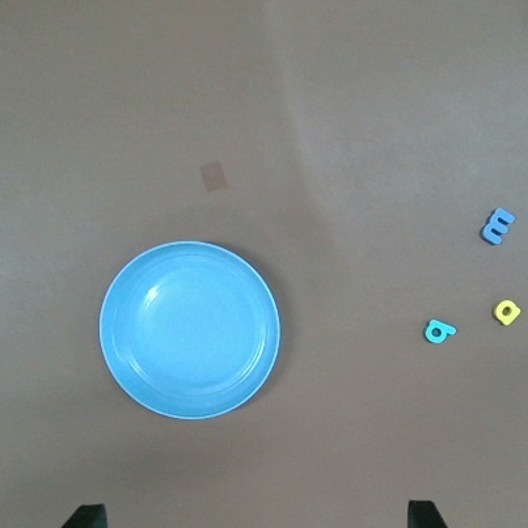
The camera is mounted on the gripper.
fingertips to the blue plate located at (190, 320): left by 105 millimeters, up by 26 millimeters and forward by 414 millimeters
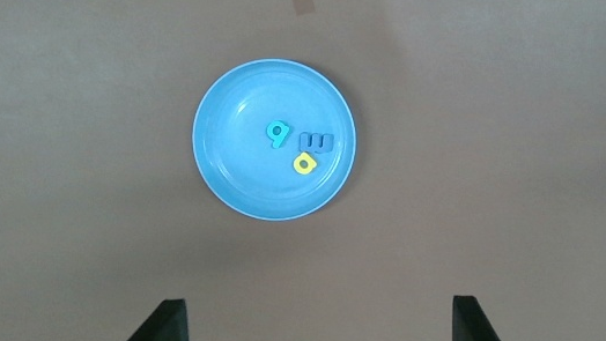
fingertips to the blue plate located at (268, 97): left by 91 millimeters, up by 76 millimeters and forward by 399 millimeters
